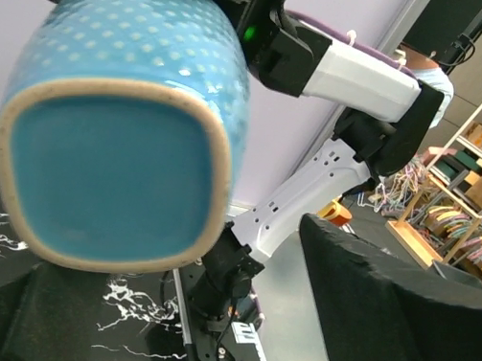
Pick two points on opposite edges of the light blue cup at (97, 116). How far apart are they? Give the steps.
Real size ≈ 4.9 cm
Edges: (7, 91), (241, 157)
Size in pixels = √((241 − 7)² + (157 − 91)²) = 243 px
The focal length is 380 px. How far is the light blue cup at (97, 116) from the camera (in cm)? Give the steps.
Distance = focal length × real size ÷ size in pixels = 380 × 4.9 ÷ 243 = 7.7 cm
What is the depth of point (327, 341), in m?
0.117
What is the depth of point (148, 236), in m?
0.087
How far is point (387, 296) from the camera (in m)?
0.078
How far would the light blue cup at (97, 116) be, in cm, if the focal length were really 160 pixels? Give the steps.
Distance = focal length × real size ÷ size in pixels = 160 × 4.9 ÷ 243 = 3.2 cm
